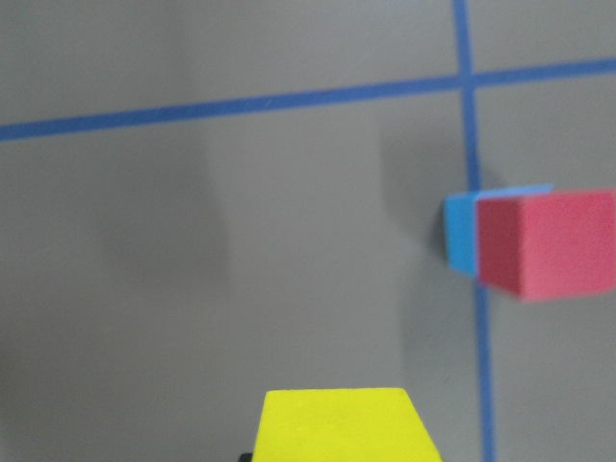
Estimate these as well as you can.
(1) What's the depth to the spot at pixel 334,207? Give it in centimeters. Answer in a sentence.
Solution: Looking through the camera, the spot at pixel 334,207 is about 31.4cm away.
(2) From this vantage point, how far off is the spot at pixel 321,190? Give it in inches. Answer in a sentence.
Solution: The distance from the camera to the spot at pixel 321,190 is 12.3in.
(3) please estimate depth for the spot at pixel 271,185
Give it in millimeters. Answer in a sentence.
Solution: In this image, the depth of the spot at pixel 271,185 is roughly 310mm.
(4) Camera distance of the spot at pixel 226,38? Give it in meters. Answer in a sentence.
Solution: From where the picture was taken, the spot at pixel 226,38 is about 0.300m away.
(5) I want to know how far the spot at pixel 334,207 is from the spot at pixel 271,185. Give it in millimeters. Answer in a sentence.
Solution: The spot at pixel 334,207 and the spot at pixel 271,185 sit about 46mm from each other.
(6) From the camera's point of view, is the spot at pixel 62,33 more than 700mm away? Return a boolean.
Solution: False
